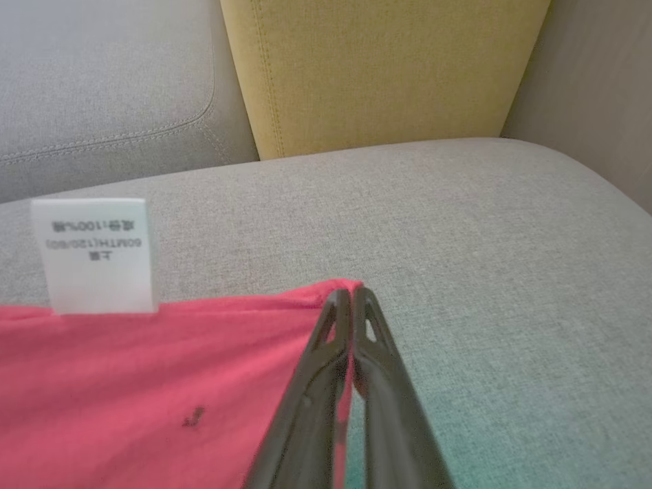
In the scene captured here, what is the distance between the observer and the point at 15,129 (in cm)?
37.0

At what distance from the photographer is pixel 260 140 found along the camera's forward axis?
421 mm

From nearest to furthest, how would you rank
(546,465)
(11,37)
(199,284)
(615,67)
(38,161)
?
(546,465)
(199,284)
(615,67)
(38,161)
(11,37)

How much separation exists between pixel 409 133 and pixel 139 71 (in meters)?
0.33

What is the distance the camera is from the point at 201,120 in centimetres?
40.8

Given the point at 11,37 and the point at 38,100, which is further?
the point at 11,37

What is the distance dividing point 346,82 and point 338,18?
5.2 cm

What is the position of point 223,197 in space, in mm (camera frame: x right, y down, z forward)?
(-70, -32, 240)

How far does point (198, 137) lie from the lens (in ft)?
1.33

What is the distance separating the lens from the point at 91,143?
0.37 meters

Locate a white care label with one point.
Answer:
(93,254)

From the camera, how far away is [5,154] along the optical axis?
36.1cm

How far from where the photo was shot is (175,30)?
1.745 ft

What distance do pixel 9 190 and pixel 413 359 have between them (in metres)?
0.44

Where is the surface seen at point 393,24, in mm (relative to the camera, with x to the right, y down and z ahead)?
(58, -186, 295)

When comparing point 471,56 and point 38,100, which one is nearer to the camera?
point 471,56

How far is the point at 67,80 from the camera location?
0.41 metres

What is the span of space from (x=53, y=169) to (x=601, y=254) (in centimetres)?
49.1
